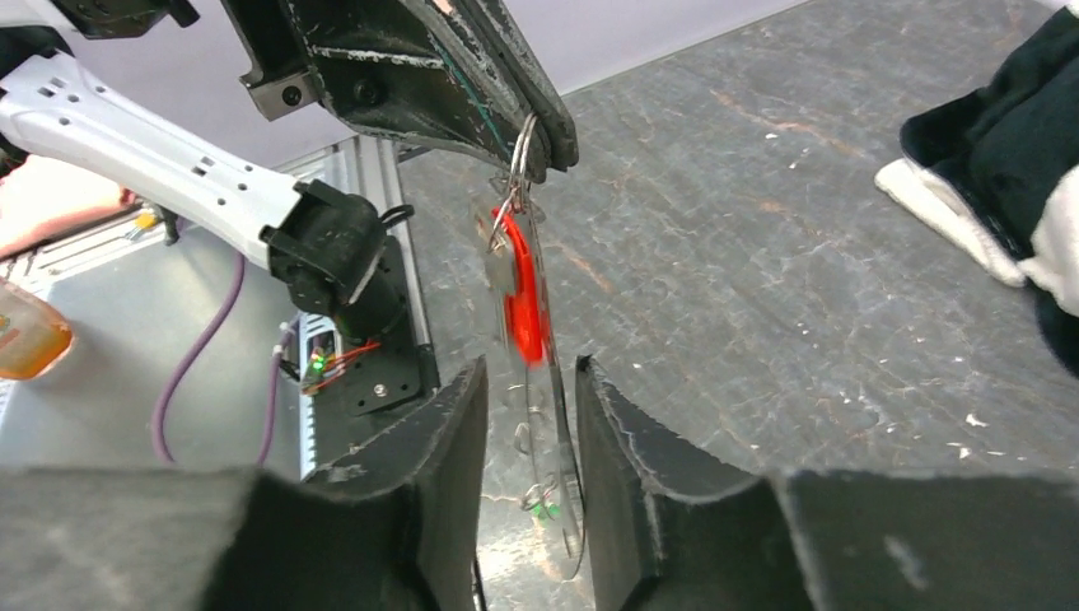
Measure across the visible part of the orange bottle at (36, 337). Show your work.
Physical size ≈ 8.5 cm
Endpoints: (36, 297), (36, 376)
Size in the image = 376 - 297 = 79 px
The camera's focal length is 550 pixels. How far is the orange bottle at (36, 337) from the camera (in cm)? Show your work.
Distance from the camera = focal length × physical size / size in the image = 550 × 8.5 / 79 = 59.2 cm
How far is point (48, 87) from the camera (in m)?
0.369
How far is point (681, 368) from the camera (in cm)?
43.2
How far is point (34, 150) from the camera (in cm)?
38.1
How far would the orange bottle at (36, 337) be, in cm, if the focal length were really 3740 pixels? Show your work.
Distance from the camera = focal length × physical size / size in the image = 3740 × 8.5 / 79 = 402.4 cm
